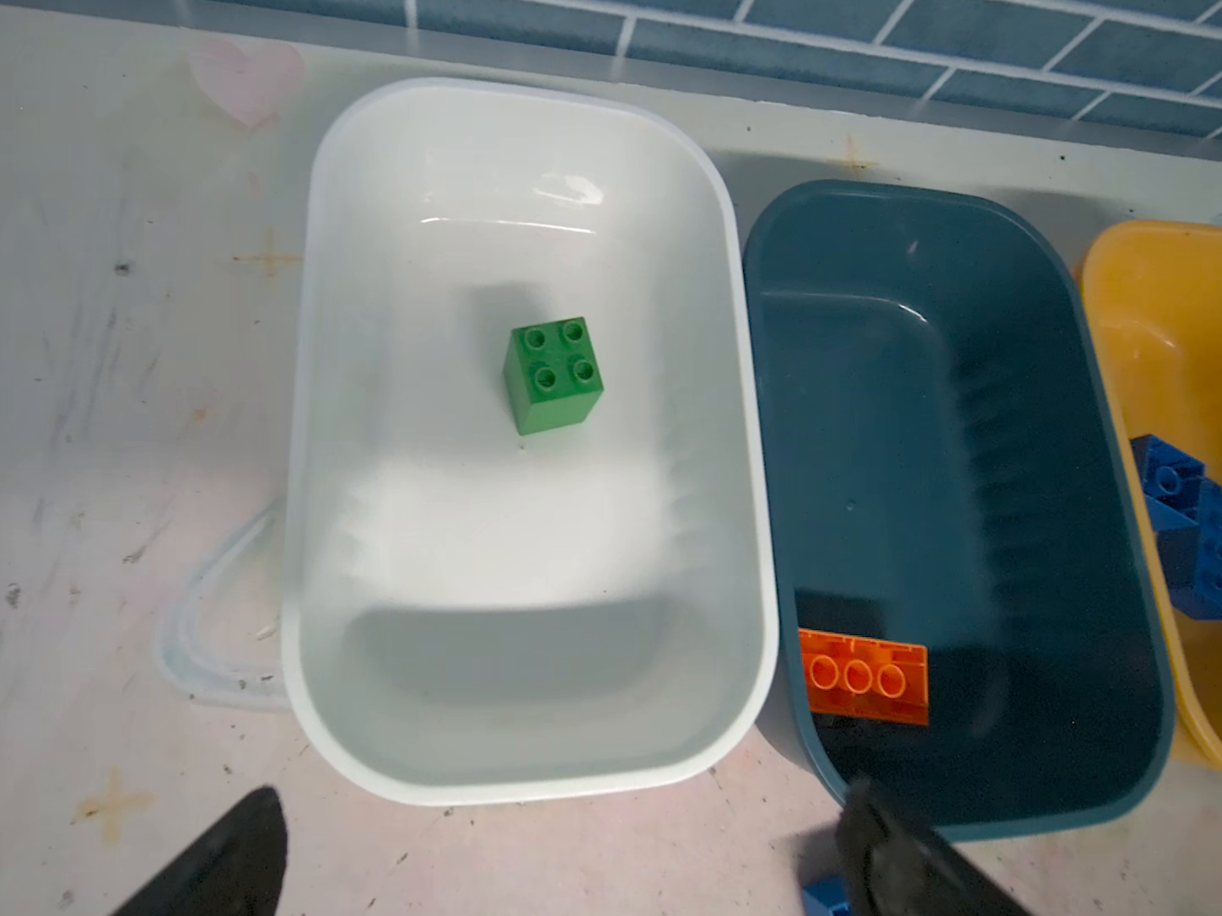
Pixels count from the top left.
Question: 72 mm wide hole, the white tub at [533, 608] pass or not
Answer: No.

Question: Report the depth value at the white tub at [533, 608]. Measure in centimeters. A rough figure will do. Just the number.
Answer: 25

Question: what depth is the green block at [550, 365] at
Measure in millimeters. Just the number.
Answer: 228

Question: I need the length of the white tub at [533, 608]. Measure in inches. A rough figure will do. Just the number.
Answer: 10

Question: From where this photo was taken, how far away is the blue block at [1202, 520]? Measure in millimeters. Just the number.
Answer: 293

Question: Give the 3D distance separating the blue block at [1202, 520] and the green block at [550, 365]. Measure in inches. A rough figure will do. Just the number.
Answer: 14

